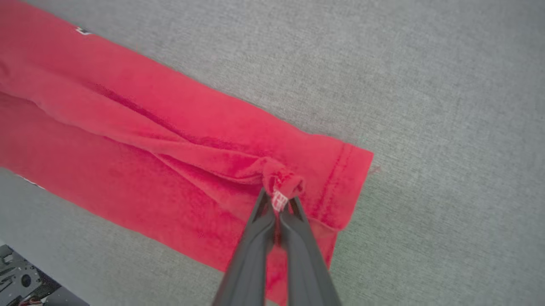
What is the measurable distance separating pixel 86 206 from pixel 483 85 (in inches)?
12.66

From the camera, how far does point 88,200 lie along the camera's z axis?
6.21 inches

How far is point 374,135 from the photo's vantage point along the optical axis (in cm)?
15.4

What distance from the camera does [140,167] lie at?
6.06 inches

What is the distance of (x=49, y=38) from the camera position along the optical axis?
6.49 inches

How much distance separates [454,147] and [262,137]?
0.460 feet

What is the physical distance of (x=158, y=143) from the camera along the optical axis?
0.466ft

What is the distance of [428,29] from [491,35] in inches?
2.22

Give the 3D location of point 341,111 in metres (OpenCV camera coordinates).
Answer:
(0.051, -0.029, 0.157)

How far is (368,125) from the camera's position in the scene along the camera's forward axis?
0.155m

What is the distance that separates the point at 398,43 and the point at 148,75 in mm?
194

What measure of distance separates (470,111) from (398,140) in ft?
0.202

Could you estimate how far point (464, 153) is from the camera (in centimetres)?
15.1

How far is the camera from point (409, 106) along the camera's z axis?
0.511 ft

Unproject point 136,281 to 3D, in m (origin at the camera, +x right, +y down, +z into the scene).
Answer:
(-0.110, 0.105, 0.166)

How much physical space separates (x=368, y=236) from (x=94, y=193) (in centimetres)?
20.5

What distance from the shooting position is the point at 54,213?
176 millimetres

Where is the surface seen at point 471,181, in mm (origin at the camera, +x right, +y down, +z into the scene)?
(144, 22, 148)
